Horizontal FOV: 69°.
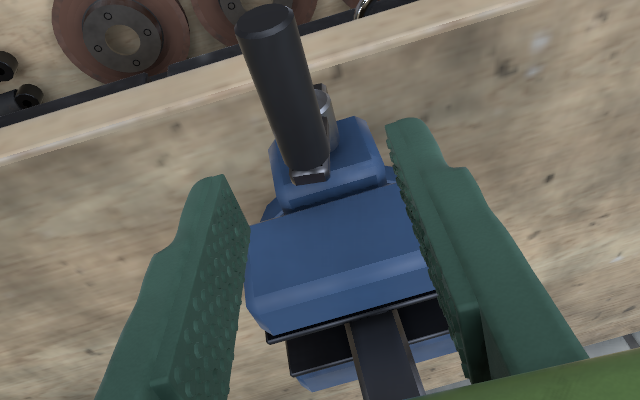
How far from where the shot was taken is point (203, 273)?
0.328 feet

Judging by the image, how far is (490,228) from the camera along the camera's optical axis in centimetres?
8.1

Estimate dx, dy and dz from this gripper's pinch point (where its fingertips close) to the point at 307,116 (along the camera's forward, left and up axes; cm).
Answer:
(3.7, 0.3, 2.2)

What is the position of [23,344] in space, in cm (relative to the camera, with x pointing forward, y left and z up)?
(44.1, 28.3, -13.8)

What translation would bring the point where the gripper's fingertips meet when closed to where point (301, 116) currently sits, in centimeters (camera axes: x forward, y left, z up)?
(3.6, 0.5, 2.1)

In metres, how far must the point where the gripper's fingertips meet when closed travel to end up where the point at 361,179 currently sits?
0.099

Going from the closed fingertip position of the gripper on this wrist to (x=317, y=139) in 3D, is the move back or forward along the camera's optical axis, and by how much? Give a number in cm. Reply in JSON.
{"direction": "forward", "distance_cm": 4.8}

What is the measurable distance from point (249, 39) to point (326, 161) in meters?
0.069

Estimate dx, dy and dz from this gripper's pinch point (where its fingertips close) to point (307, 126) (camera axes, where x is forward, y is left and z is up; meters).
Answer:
(0.040, 0.003, 0.018)

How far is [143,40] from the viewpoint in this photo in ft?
2.789

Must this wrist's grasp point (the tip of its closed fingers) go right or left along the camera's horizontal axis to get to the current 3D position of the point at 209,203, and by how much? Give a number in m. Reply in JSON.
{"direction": "left", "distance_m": 0.027}

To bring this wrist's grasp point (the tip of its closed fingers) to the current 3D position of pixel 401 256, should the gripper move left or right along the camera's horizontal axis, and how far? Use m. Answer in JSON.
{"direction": "right", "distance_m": 0.040}

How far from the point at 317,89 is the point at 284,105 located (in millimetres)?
66

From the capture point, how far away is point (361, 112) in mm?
317

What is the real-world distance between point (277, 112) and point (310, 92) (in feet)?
0.049

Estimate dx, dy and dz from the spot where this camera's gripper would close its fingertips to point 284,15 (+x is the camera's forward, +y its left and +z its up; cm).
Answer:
(1.2, 1.0, 5.2)

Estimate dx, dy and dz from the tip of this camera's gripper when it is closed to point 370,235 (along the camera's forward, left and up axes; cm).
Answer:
(7.6, -2.7, -2.8)

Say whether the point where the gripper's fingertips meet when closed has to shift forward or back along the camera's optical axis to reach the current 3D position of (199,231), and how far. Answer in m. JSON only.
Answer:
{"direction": "back", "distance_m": 0.034}

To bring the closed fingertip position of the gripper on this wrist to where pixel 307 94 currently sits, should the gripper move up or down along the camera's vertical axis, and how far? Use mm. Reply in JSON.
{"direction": "up", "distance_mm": 29}

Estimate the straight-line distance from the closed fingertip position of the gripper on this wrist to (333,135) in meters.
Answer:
0.098
